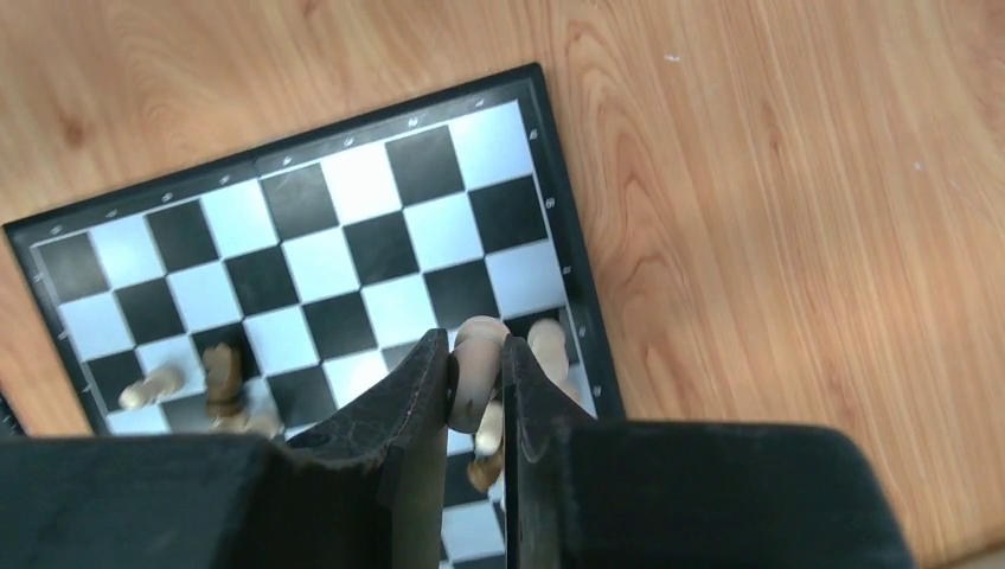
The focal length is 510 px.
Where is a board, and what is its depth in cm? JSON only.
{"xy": [382, 228], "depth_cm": 24.3}
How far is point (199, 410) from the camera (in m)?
0.269
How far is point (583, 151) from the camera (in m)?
0.245
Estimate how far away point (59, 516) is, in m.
0.030
